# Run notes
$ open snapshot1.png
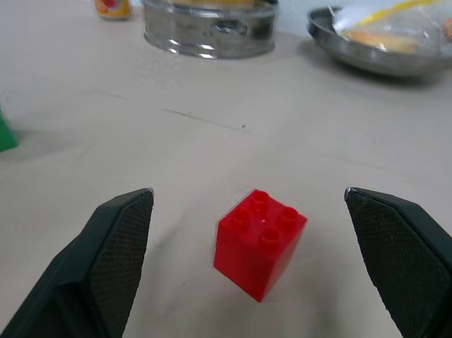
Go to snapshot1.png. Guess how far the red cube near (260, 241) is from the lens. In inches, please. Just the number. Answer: 4.6
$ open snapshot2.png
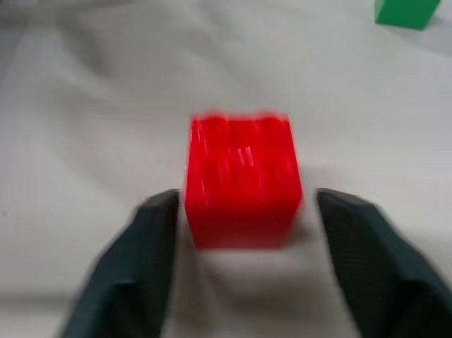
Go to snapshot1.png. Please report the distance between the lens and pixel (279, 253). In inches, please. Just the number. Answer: 4.6
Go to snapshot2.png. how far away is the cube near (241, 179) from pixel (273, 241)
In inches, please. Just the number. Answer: 1.2
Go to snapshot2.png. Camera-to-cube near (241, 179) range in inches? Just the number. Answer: 3.4
